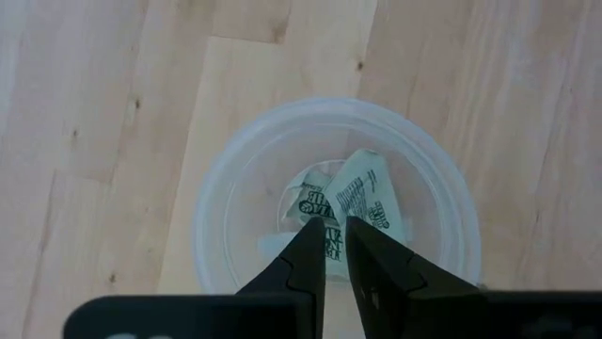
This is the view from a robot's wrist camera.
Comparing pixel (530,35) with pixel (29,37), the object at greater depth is pixel (29,37).
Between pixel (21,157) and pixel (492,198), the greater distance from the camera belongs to pixel (21,157).
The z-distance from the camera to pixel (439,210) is 6 inches.
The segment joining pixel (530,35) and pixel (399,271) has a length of 6 inches.
